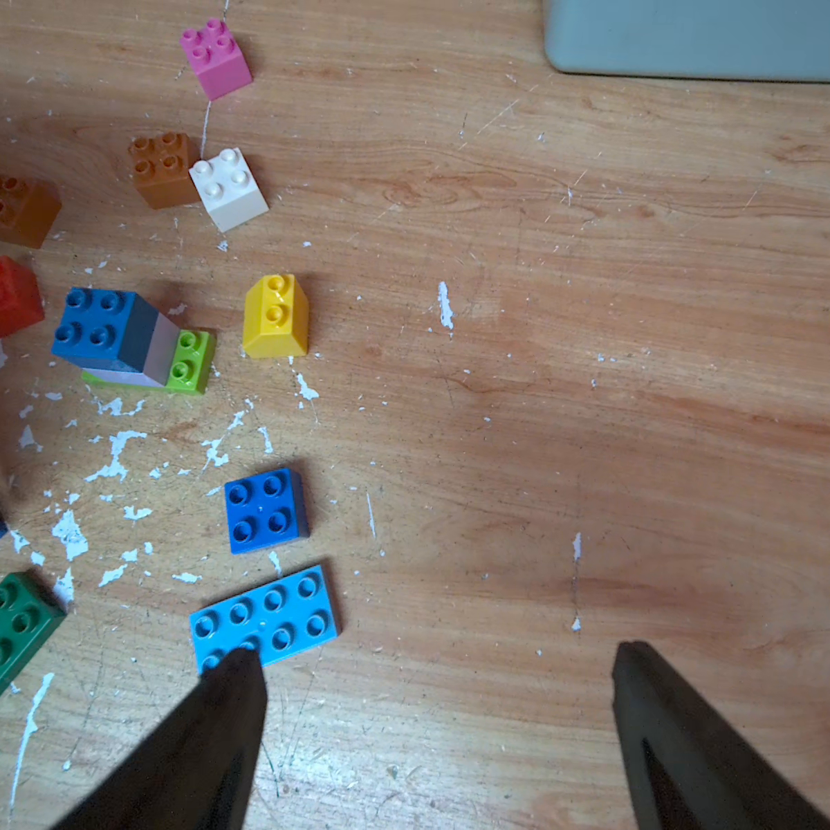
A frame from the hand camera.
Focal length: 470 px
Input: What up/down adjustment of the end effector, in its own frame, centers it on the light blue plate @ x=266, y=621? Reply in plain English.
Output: Move the gripper 92 mm down.
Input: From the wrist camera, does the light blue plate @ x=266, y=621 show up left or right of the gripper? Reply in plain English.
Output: The light blue plate @ x=266, y=621? left.
